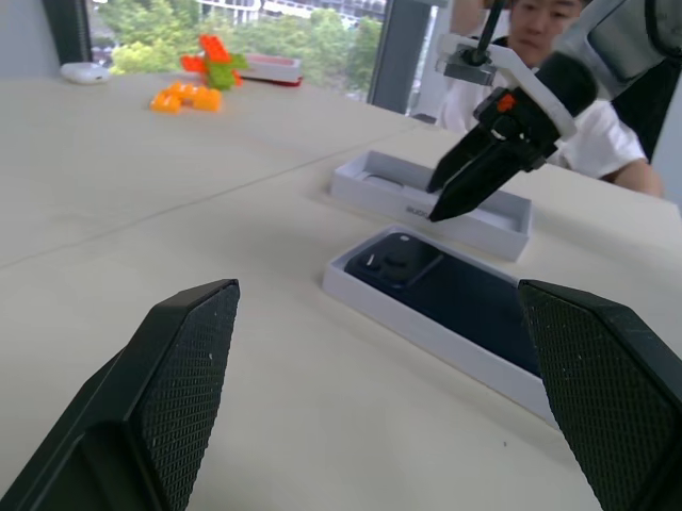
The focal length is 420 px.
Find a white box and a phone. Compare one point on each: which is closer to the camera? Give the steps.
White box: pixel (389, 194), depth: about 36.8 cm
Phone: pixel (399, 263), depth: about 27.5 cm
Comparison: 27.5 < 36.8
Answer: phone
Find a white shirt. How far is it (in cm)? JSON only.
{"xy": [602, 146], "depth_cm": 85.8}
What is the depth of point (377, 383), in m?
0.211
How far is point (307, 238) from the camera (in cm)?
32.1
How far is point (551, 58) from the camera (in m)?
0.289
